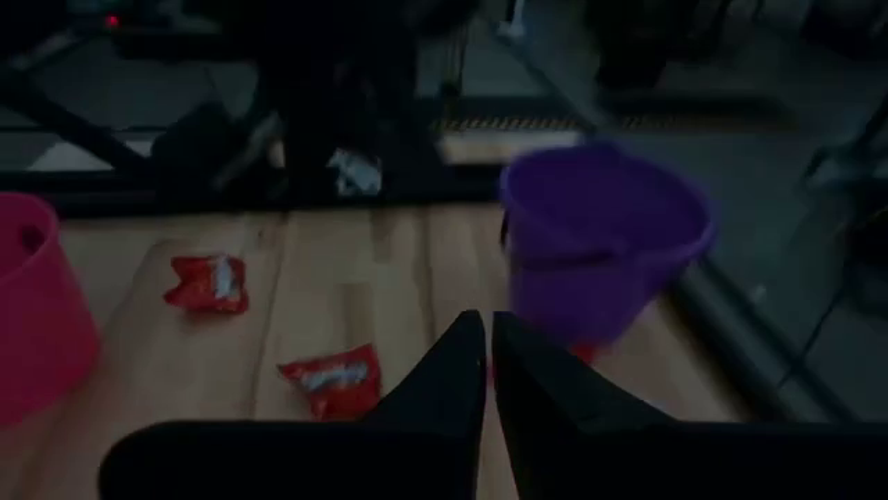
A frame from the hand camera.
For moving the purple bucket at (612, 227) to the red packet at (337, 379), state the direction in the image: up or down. down
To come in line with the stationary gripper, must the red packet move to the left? no
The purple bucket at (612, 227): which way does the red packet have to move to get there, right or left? right
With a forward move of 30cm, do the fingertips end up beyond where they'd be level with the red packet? yes
